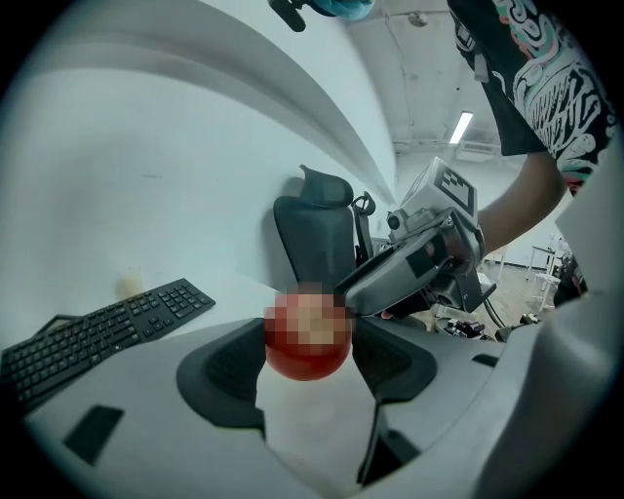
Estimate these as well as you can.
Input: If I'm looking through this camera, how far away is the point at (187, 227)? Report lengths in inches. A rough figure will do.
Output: Close to 13 in.
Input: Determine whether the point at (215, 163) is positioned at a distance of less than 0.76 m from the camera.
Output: Yes.
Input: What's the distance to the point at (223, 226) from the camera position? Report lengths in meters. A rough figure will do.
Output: It's roughly 0.40 m from the lens.
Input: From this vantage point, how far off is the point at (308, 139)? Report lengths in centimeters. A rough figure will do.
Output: It's about 66 cm away.
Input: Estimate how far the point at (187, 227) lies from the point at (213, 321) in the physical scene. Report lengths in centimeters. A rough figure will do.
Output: About 26 cm.
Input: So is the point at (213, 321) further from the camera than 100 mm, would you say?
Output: Yes.
